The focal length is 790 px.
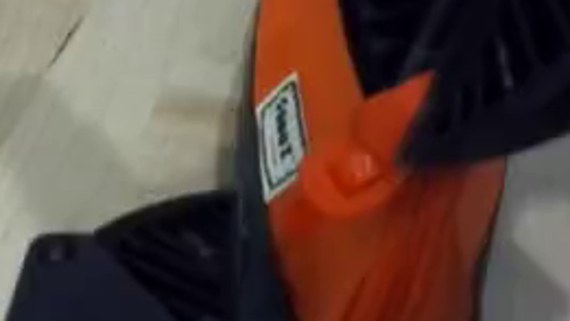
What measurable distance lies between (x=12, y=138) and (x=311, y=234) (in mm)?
133

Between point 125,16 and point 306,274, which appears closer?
point 306,274

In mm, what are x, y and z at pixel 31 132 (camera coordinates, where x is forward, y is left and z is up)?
(285, 92, 10)

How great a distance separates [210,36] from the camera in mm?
333

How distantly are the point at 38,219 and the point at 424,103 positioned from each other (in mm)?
159

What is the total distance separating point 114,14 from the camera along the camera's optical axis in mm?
334

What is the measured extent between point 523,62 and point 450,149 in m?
0.021

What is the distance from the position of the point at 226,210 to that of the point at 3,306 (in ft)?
0.325

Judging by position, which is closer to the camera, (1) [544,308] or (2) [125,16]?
(1) [544,308]

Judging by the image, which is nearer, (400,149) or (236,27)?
(400,149)

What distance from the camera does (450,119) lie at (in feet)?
0.468

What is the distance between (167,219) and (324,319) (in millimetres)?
56

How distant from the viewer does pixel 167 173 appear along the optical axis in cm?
28.1

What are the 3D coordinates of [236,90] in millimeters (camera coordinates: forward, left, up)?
(313, 19, 28)

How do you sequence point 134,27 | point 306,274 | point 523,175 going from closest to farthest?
1. point 306,274
2. point 523,175
3. point 134,27

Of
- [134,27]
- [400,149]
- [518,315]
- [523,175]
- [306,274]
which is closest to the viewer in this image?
[400,149]

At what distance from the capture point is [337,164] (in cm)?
16.5

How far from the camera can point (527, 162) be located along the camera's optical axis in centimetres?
30.7

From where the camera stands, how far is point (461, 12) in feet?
0.470

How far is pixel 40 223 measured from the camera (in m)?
0.260

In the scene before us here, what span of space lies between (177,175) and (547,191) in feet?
0.447

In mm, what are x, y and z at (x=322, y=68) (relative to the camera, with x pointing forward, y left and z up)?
(208, -10, 24)

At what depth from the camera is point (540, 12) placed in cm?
12.9
